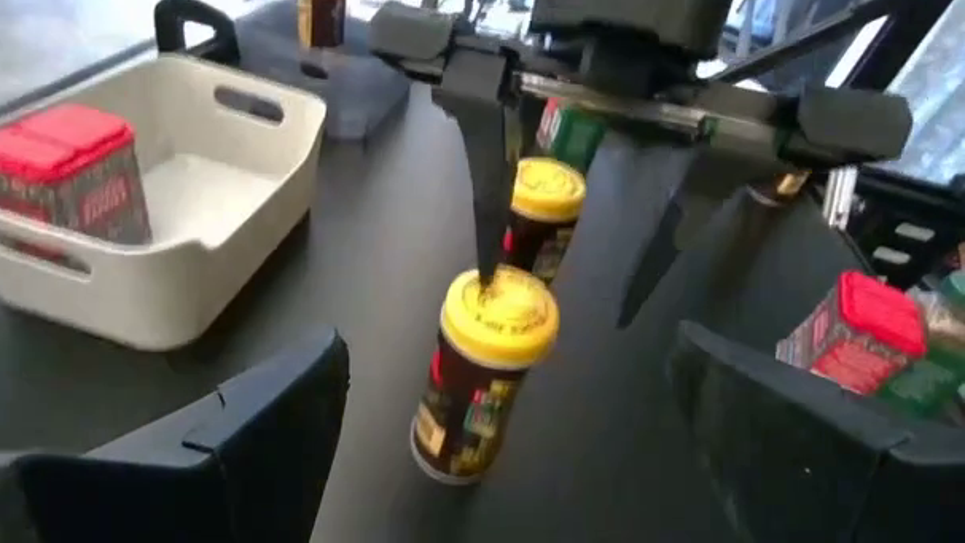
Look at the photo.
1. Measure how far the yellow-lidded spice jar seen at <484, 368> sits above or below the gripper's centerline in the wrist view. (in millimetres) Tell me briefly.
54 mm down in the tool frame.
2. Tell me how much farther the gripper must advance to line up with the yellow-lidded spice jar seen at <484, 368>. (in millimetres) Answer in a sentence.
That'd be 80 mm.
